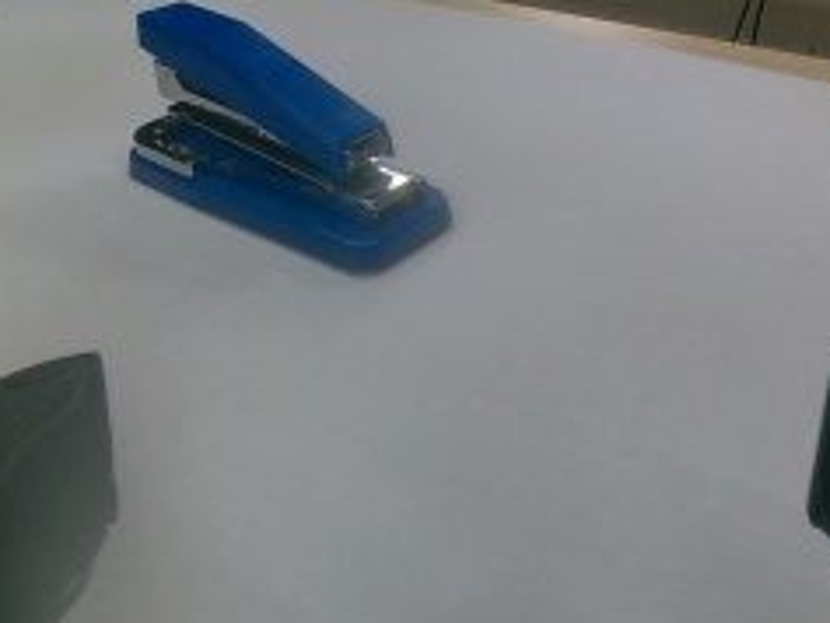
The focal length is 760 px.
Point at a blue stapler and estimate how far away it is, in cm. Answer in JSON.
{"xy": [264, 148], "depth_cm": 26.8}
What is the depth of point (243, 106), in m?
0.26
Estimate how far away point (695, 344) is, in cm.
21.3
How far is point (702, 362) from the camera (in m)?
0.21
